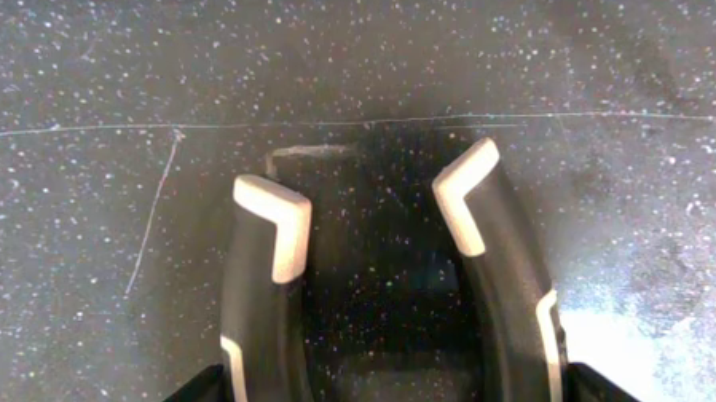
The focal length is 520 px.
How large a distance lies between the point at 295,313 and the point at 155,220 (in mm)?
32

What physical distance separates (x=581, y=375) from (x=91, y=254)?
89 millimetres

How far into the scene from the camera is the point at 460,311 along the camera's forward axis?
9.6cm

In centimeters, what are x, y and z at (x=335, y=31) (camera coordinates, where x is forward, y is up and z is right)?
(9.3, 3.0, -0.4)

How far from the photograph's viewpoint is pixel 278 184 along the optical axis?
0.313 ft

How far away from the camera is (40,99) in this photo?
96 millimetres

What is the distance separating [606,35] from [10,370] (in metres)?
0.127

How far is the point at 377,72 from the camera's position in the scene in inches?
3.68

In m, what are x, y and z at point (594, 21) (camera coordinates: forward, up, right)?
(0.091, 0.032, 0.043)

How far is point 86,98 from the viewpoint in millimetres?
96

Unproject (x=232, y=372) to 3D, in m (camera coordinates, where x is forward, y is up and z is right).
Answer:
(0.085, -0.028, -0.020)

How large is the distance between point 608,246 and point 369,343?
48mm

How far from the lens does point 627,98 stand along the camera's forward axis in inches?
3.61

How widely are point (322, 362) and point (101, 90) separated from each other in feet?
0.211

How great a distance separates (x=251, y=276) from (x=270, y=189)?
0.015 meters

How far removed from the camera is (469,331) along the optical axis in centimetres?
9.6

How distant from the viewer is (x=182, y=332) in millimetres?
98

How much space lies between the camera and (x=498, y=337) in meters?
0.083
